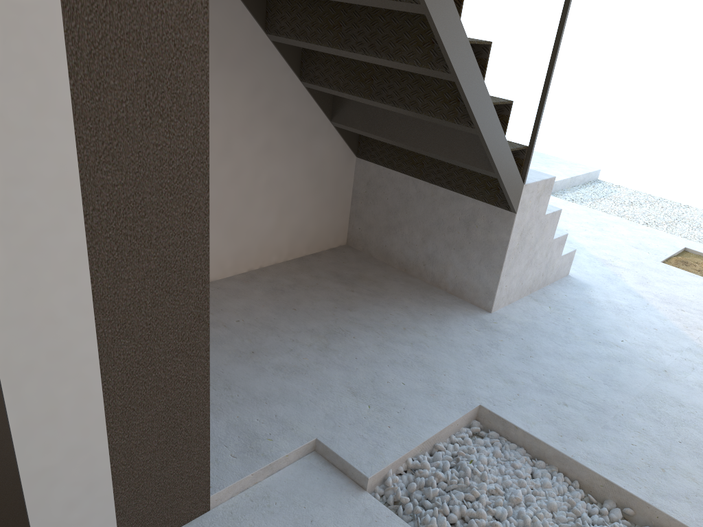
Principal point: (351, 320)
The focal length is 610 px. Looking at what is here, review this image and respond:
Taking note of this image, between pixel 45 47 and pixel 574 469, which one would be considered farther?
pixel 574 469

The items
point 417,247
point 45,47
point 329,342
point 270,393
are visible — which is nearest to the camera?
point 45,47

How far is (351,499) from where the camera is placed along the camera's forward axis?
211 cm

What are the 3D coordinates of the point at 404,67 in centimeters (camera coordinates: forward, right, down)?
(244, 21, -102)

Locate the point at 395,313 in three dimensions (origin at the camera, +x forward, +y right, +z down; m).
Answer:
(3.23, 0.23, -0.04)

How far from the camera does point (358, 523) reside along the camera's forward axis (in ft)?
6.62

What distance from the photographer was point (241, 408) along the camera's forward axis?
239 cm

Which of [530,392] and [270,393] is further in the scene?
[530,392]

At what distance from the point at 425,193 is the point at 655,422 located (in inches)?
66.3

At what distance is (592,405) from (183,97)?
2154 mm

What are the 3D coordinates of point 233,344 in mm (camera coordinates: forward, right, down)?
(2789, -545, 111)

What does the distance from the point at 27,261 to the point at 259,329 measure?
1.72 metres

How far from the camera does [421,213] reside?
351cm

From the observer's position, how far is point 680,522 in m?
2.11

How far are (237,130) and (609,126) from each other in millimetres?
13793

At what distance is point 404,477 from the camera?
7.41ft

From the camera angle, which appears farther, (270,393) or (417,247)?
(417,247)

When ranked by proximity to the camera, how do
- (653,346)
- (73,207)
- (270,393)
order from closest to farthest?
(73,207)
(270,393)
(653,346)

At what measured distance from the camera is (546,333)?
10.6ft

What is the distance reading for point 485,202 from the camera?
10.5 ft

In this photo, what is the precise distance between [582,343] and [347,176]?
5.59 ft

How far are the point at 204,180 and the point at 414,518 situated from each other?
1.36 m

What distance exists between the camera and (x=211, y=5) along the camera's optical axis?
268cm
